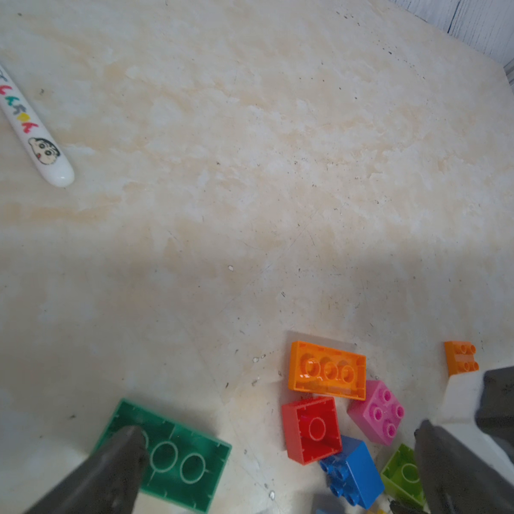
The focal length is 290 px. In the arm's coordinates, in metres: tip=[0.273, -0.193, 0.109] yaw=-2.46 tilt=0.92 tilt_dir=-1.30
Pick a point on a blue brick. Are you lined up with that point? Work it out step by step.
Blue brick: at (350, 468)
Spot straight below the gripper: (199, 412)
Error right in the image ≈ 0.088 m
Error up in the image ≈ -0.031 m
Image right, in the arm's axes = (cos(yaw), sin(yaw)) = (cos(-2.46), sin(-2.46)) = (-0.777, -0.630)
Image up, in the arm's axes = (-sin(yaw), cos(yaw)) = (0.630, -0.777)
Move = error right * image right + error up * image up = 0.088 * (-0.777, -0.630) + (-0.031) * (0.630, -0.777) = (-0.088, -0.031) m
Goal = tip + move = (0.273, -0.193) + (-0.088, -0.031) = (0.185, -0.224) m
Distance to move = sqrt((-0.088)^2 + (-0.031)^2) = 0.093 m
Lined up (within 0.02 m)? 0.093 >= 0.02, so no
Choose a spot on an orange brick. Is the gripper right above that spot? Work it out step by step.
Orange brick: at (324, 370)
Spot straight below the gripper: (199, 412)
Error right in the image ≈ 0.084 m
Error up in the image ≈ 0.024 m
Image right, in the arm's axes = (cos(yaw), sin(yaw)) = (cos(-2.46), sin(-2.46)) = (-0.777, -0.630)
Image up, in the arm's axes = (-sin(yaw), cos(yaw)) = (0.630, -0.777)
Move = error right * image right + error up * image up = 0.084 * (-0.777, -0.630) + 0.024 * (0.630, -0.777) = (-0.050, -0.072) m
Goal = tip + move = (0.273, -0.193) + (-0.050, -0.072) = (0.223, -0.265) m
Distance to move = sqrt((-0.050)^2 + (-0.072)^2) = 0.088 m
Lined up (within 0.02 m)? 0.088 >= 0.02, so no
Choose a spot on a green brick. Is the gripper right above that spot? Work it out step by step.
Green brick: at (187, 455)
Spot straight below the gripper: (199, 412)
Error right in the image ≈ -0.009 m
Error up in the image ≈ -0.017 m
Image right, in the arm's axes = (cos(yaw), sin(yaw)) = (cos(-2.46), sin(-2.46)) = (-0.777, -0.630)
Image up, in the arm's axes = (-sin(yaw), cos(yaw)) = (0.630, -0.777)
Move = error right * image right + error up * image up = -0.009 * (-0.777, -0.630) + (-0.017) * (0.630, -0.777) = (-0.004, 0.019) m
Goal = tip + move = (0.273, -0.193) + (-0.004, 0.019) = (0.269, -0.174) m
Distance to move = sqrt((-0.004)^2 + 0.019^2) = 0.019 m
Lined up (within 0.02 m)? 0.019 < 0.02, so yes
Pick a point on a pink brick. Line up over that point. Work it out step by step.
Pink brick: at (376, 414)
Spot straight below the gripper: (199, 412)
Error right in the image ≈ 0.126 m
Error up in the image ≈ -0.005 m
Image right, in the arm's axes = (cos(yaw), sin(yaw)) = (cos(-2.46), sin(-2.46)) = (-0.777, -0.630)
Image up, in the arm's axes = (-sin(yaw), cos(yaw)) = (0.630, -0.777)
Move = error right * image right + error up * image up = 0.126 * (-0.777, -0.630) + (-0.005) * (0.630, -0.777) = (-0.101, -0.075) m
Goal = tip + move = (0.273, -0.193) + (-0.101, -0.075) = (0.172, -0.268) m
Distance to move = sqrt((-0.101)^2 + (-0.075)^2) = 0.126 m
Lined up before the move (within 0.02 m)? 0.126 >= 0.02, so no
